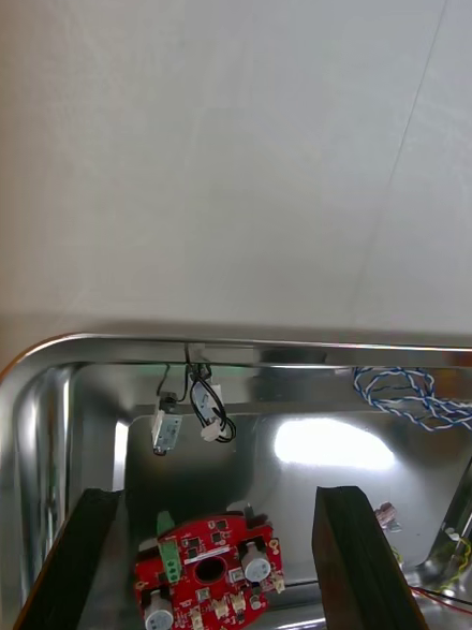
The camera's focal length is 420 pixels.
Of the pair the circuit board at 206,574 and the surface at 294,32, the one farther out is the circuit board at 206,574.
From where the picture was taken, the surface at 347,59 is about 0.176 m away.
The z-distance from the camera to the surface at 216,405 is 0.224 m.
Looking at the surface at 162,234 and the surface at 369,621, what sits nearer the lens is the surface at 369,621.
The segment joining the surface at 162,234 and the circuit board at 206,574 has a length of 0.212 m.
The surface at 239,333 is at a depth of 0.214 m.
